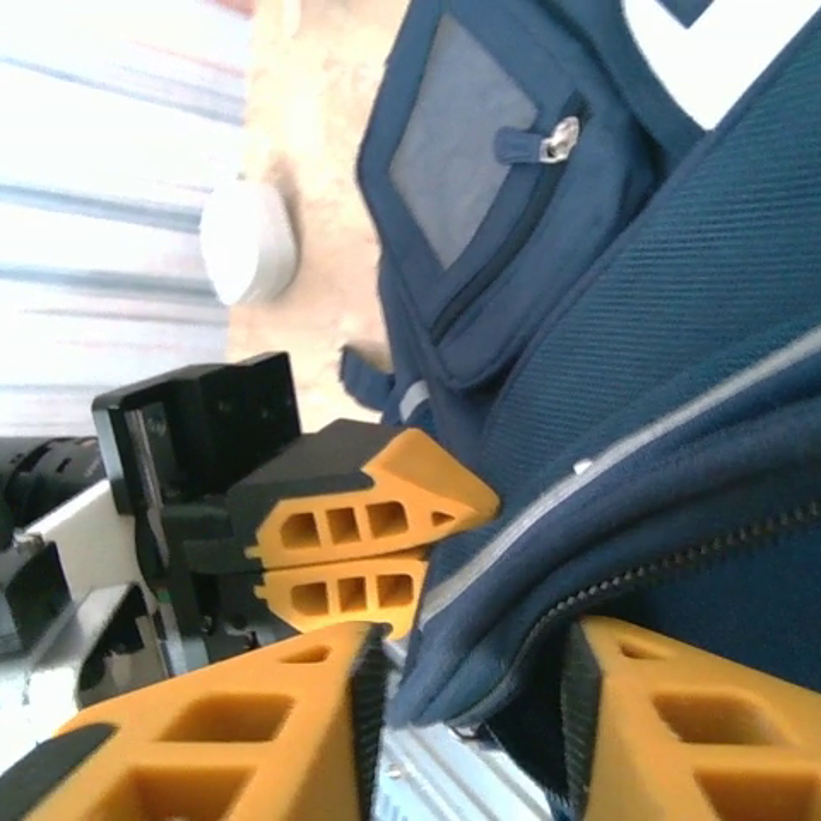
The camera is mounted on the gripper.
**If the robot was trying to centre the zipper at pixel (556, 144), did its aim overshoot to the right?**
no

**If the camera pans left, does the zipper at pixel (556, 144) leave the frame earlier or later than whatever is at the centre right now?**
earlier

